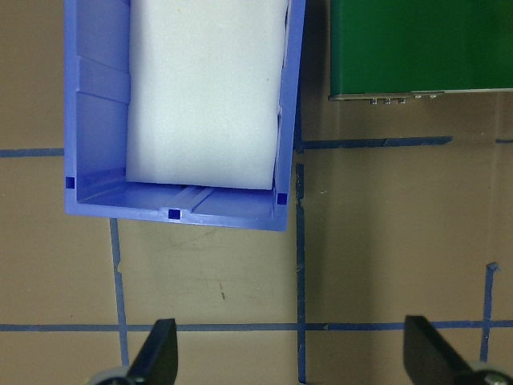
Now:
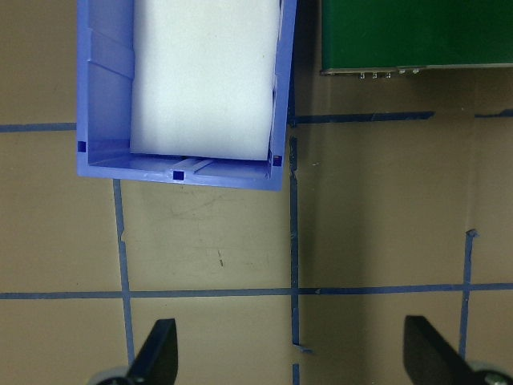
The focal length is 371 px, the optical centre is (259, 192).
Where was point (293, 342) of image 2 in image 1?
[300, 381]
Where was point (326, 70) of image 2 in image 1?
[335, 96]
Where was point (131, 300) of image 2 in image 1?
[127, 334]
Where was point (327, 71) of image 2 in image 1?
[336, 97]
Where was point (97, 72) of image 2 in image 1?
[87, 102]
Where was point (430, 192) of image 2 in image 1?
[447, 223]
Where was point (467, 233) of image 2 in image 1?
[487, 266]
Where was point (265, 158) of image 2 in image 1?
[270, 187]
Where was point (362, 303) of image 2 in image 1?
[373, 340]
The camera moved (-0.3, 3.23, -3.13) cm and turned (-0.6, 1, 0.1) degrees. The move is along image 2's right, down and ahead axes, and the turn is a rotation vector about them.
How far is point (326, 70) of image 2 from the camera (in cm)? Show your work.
Match in image 1: (335, 96)
Lens distortion: small
With the camera's turn undone = (335, 96) rotated by (0.6, -1, -0.1) degrees = (328, 92)
Shift in y = 92 - 70 = 22 px
Pixels from centre = 92 - 192 = -100 px
Depth = (focal length * move down - pixels from centre * move ahead) / shift = (371 * 3.23 - (-100) * (-3.13)) / 22 = (1198.33 - 313) / 22 = 885.33 / 22 = 40.2 cm
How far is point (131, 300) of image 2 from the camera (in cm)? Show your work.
Match in image 1: (127, 334)
Lens distortion: small
With the camera's turn undone = (127, 334) rotated by (0.6, -1, -0.1) degrees = (120, 331)
Shift in y = 331 - 300 = 31 px
Pixels from centre = 331 - 192 = 139 px
Depth = (focal length * move down - pixels from centre * move ahead) / shift = (371 * 3.23 - 139 * (-3.13)) / 31 = (1198.33 - (-435.07)) / 31 = 1633.4 / 31 = 52.7 cm
